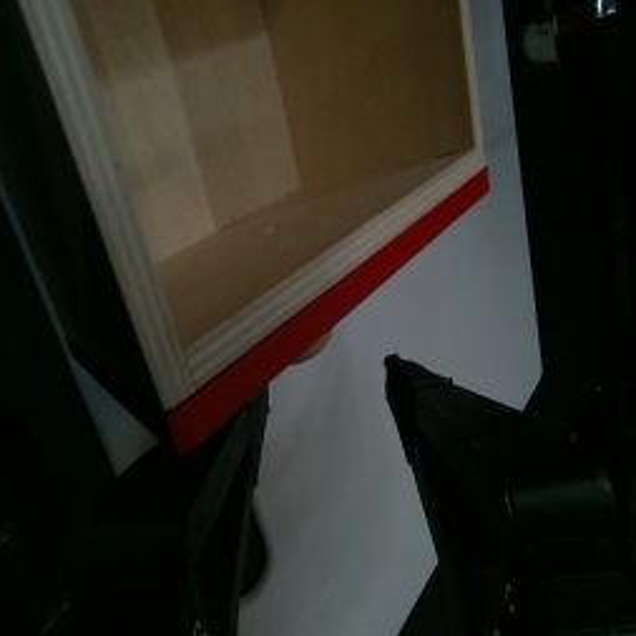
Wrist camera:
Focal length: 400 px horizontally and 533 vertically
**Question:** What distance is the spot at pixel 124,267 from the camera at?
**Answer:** 6 centimeters.

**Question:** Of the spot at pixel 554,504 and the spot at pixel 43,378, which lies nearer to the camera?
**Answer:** The spot at pixel 554,504.

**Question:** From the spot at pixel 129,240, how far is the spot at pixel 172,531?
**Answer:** 4 centimeters.

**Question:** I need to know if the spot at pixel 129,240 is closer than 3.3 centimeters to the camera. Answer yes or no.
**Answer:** No.

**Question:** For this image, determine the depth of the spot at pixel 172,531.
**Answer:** 7 centimeters.

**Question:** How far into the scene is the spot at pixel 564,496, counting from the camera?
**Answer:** 7 centimeters.

